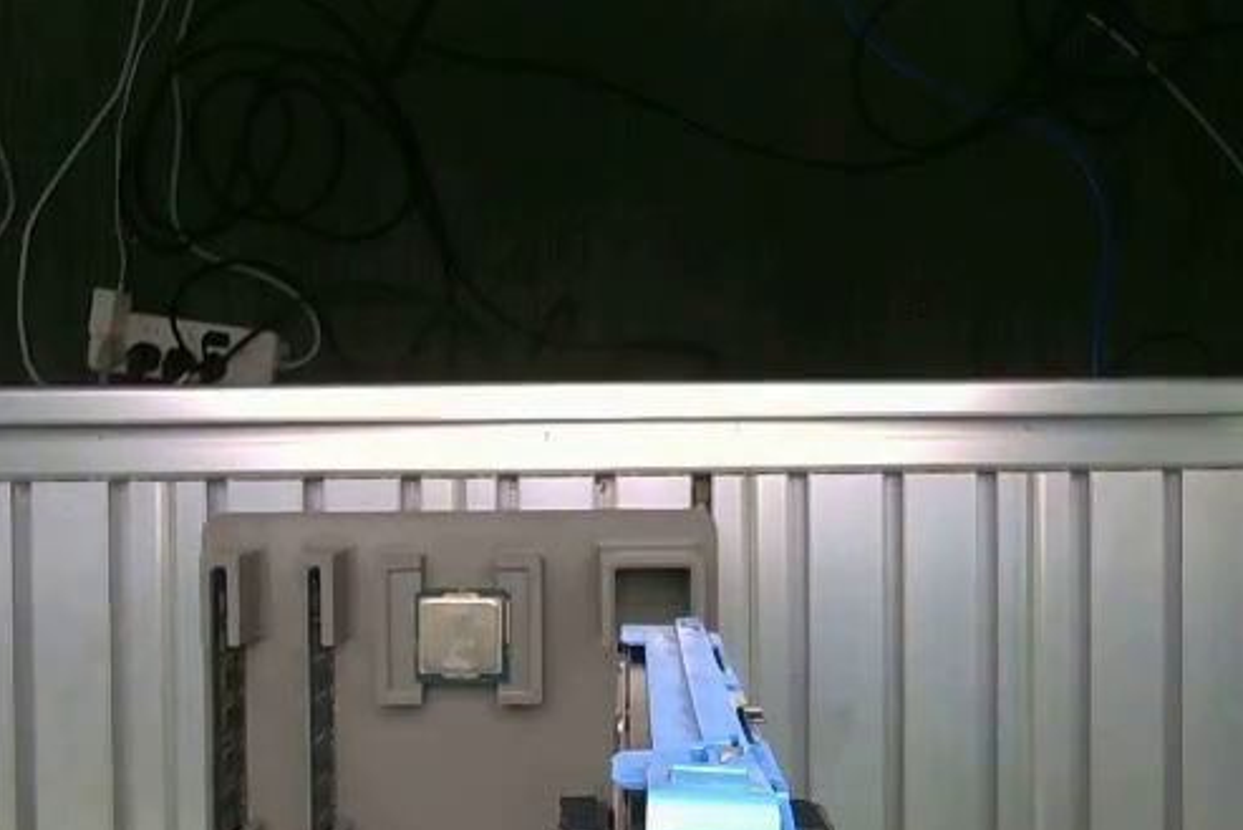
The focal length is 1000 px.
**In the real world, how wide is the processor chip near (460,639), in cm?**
Somewhere near 3.4 centimetres.

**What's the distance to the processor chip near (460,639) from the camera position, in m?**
It's roughly 0.385 metres from the lens.

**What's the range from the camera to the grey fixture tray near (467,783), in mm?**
Its depth is about 397 millimetres.

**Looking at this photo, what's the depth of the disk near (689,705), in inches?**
Roughly 7.1 inches.

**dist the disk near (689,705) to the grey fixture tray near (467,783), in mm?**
246 millimetres or so.

